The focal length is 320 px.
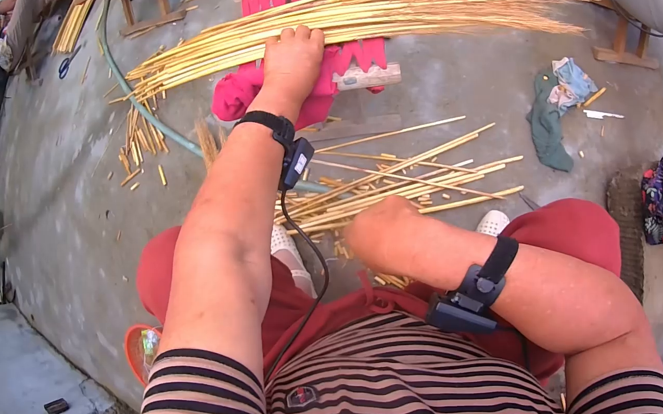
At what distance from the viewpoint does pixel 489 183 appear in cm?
66.7

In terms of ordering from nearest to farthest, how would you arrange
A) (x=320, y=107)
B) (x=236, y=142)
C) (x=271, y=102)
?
(x=236, y=142)
(x=271, y=102)
(x=320, y=107)

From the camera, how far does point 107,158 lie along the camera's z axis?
91.7 centimetres

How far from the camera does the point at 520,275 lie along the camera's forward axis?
0.232 meters

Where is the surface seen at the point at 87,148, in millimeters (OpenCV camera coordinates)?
(-957, -212, 964)

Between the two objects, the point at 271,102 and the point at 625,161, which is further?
the point at 625,161

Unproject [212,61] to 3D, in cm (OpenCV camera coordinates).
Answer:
(-21.9, -25.9, 50.7)

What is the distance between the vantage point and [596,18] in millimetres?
574

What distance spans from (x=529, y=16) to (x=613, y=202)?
0.517 meters

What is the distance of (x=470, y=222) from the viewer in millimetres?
679

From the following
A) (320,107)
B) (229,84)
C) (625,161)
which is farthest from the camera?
(625,161)

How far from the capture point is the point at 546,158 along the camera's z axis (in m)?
0.632

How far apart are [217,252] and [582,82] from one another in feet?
2.778

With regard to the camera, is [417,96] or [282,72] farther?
[417,96]

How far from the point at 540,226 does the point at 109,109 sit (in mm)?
1282

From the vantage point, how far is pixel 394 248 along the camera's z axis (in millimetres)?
288

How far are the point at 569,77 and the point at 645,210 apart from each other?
1.250 feet

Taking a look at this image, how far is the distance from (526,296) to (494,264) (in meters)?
0.042

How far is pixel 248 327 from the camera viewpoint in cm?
22.0

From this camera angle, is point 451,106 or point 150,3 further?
point 150,3

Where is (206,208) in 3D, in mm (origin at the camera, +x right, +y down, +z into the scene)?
(-113, 2, 272)

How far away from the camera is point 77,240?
96.6 cm

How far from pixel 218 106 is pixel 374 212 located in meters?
0.300
